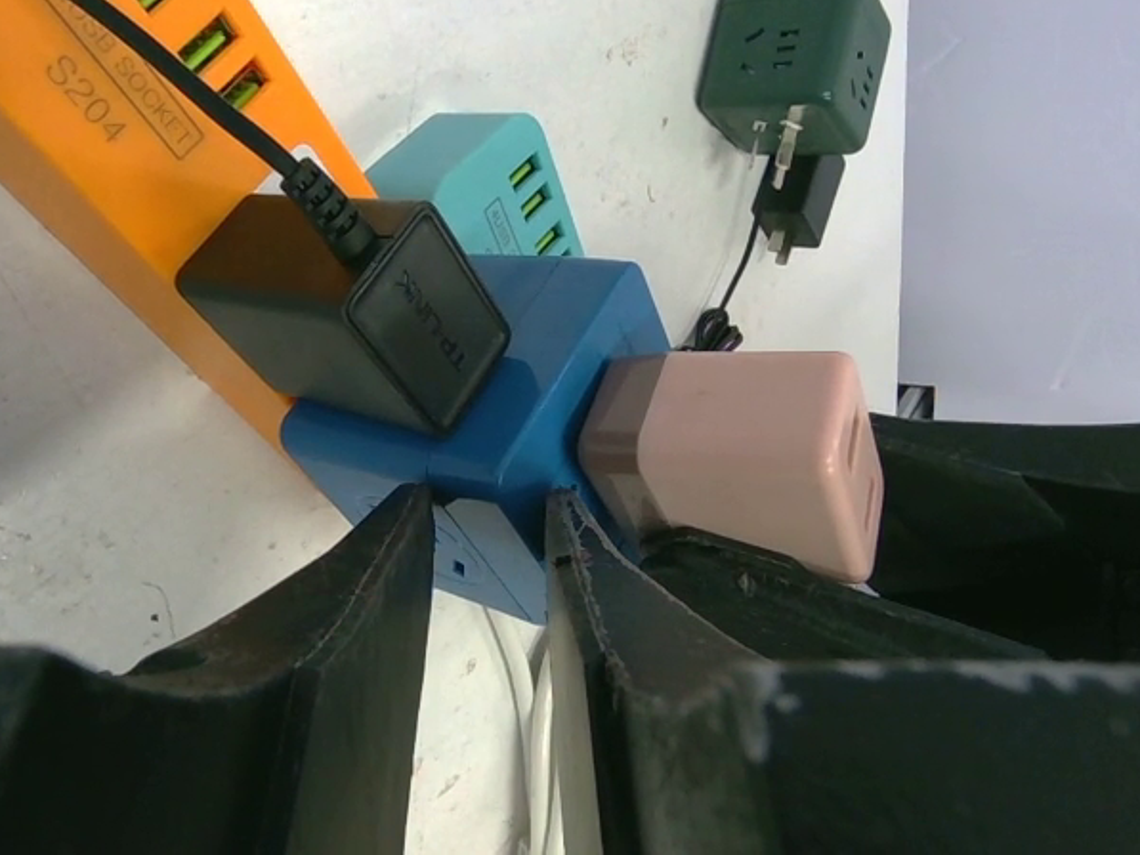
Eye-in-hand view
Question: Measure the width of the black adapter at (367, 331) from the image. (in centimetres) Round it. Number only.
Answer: 6

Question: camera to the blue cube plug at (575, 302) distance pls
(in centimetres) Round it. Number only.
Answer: 15

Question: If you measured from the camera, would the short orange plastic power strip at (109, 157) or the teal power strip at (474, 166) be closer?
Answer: short orange plastic power strip

